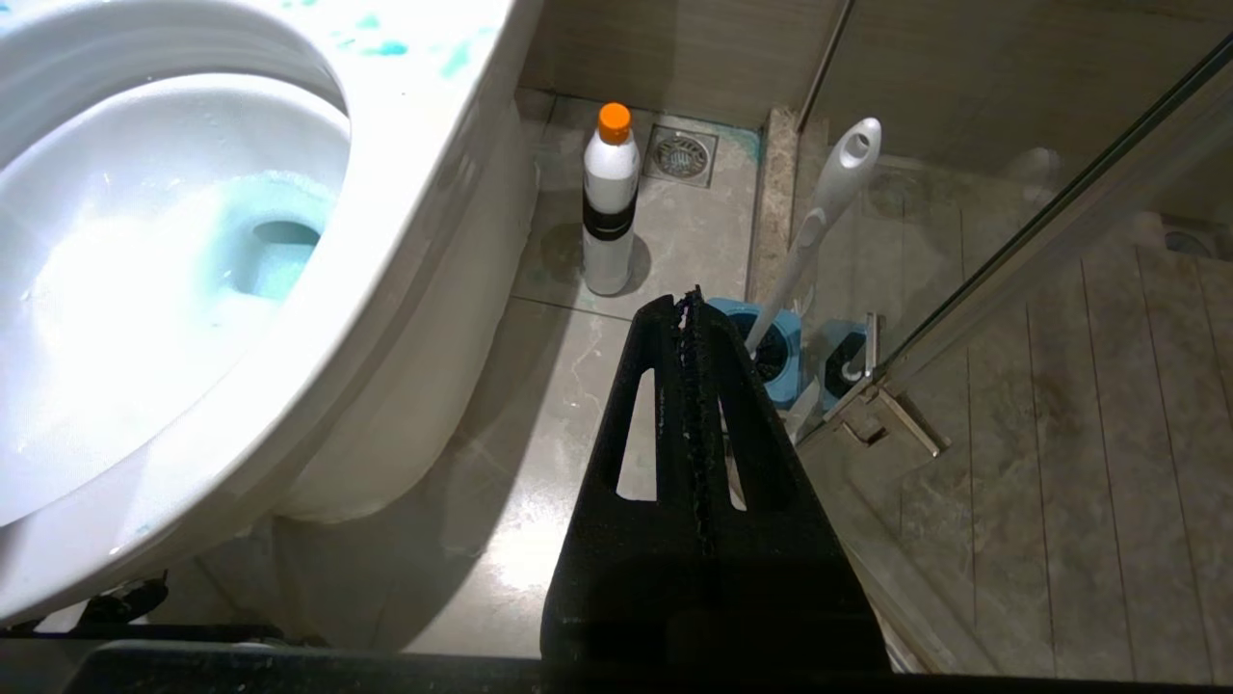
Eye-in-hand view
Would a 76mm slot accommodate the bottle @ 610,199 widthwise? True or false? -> true
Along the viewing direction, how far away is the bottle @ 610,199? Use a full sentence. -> The estimated depth of the bottle @ 610,199 from the camera is 25.1in.
